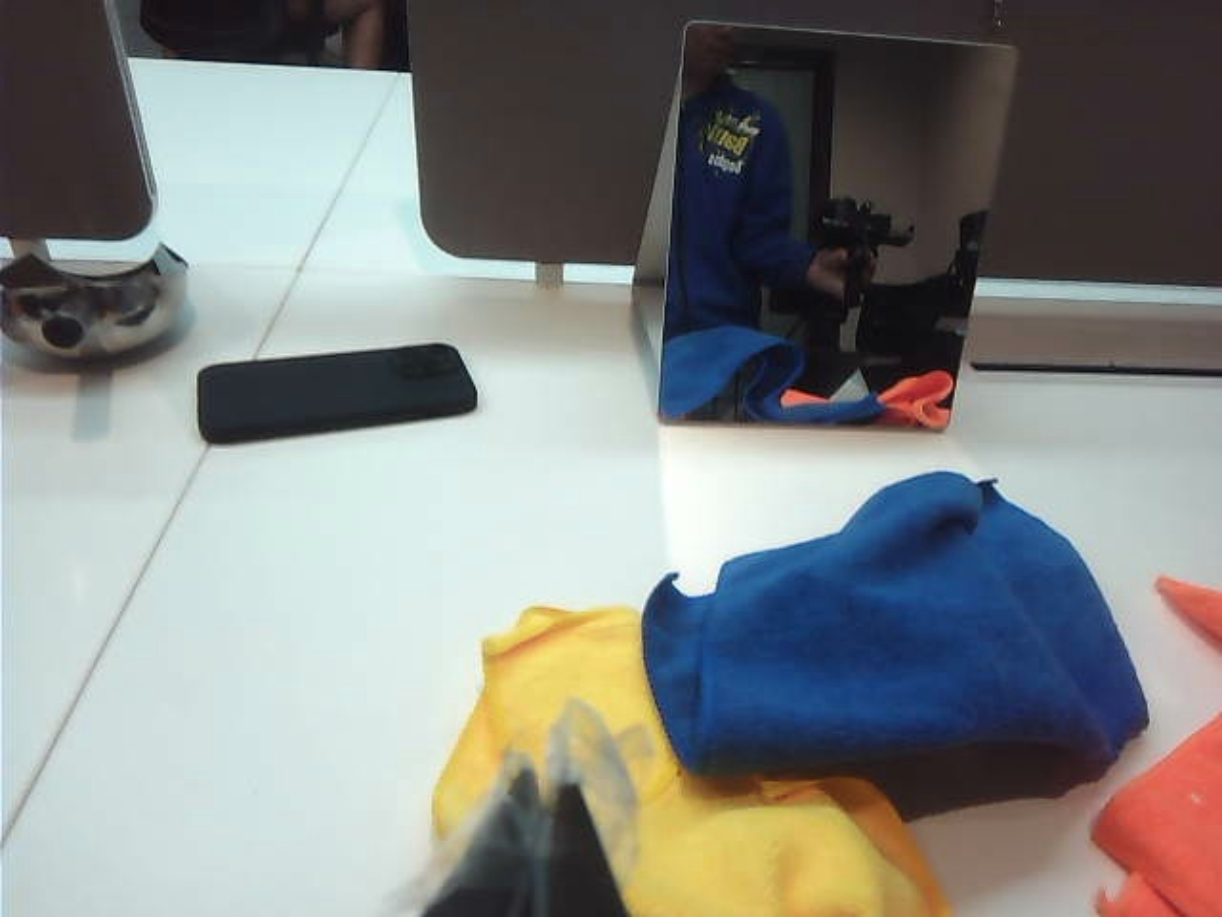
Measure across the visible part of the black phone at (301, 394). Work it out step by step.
Actual span ~ 16.2 cm
Edges: (198, 406), (469, 376)
Span in pixels = sqrt((469 - 198)**2 + (406 - 376)**2) = 273 px
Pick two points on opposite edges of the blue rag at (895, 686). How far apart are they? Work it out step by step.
Actual span ~ 11.5 cm
Edges: (834, 535), (944, 808)
Span in pixels = sqrt((944 - 834)**2 + (808 - 535)**2) = 294 px
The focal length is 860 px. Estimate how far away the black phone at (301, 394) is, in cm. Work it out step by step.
Distance = focal length * actual span / span in pixels = 860 * 16.2 / 273 = 51.0 cm
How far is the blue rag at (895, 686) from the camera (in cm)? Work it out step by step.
Distance = focal length * actual span / span in pixels = 860 * 11.5 / 294 = 33.6 cm
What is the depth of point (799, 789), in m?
0.303
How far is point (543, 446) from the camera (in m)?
0.530
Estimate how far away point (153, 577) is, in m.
0.413
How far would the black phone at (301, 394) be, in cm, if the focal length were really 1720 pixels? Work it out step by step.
Distance = focal length * actual span / span in pixels = 1720 * 16.2 / 273 = 102.1 cm
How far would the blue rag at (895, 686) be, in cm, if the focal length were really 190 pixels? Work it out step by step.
Distance = focal length * actual span / span in pixels = 190 * 11.5 / 294 = 7.4 cm
